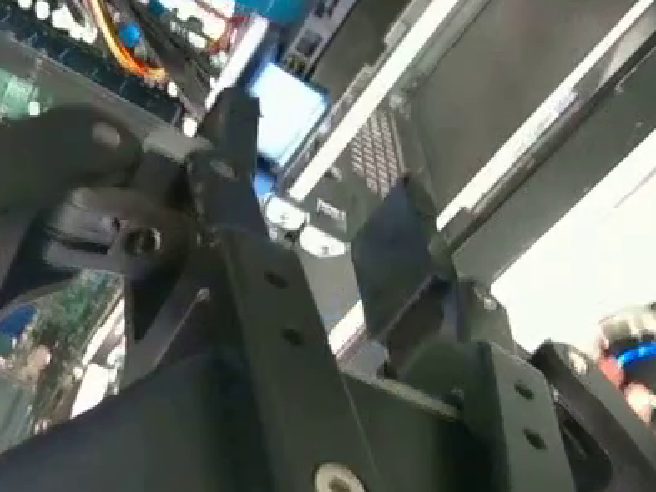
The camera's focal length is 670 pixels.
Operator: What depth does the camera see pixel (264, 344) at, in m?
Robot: 0.076 m
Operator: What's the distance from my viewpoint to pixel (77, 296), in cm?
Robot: 42.4 cm
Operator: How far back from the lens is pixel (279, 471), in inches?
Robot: 2.5 in
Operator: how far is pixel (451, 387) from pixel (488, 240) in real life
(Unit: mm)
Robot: 110 mm
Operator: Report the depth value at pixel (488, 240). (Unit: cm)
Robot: 20.4 cm
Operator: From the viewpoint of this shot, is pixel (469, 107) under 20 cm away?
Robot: no
